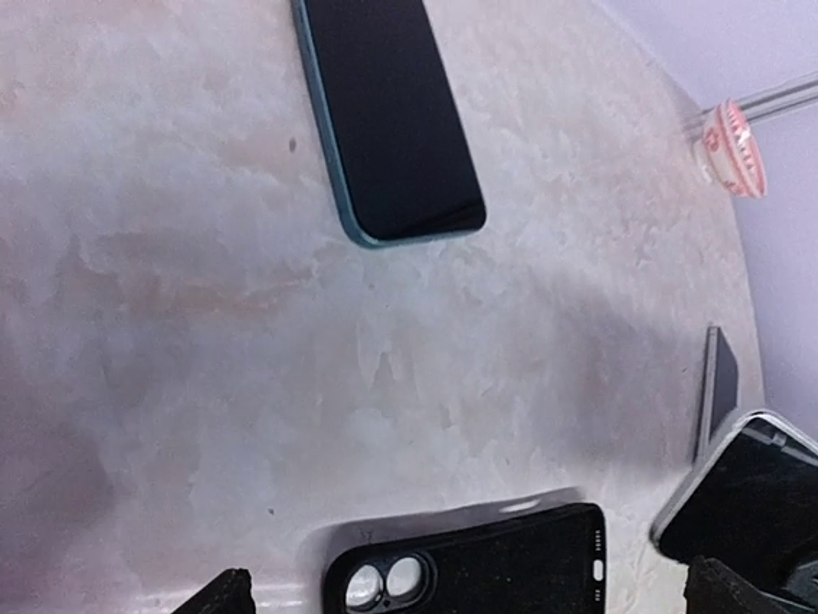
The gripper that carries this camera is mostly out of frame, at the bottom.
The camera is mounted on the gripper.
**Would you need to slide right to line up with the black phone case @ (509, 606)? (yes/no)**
yes

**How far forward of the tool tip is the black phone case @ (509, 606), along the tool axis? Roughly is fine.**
7 cm

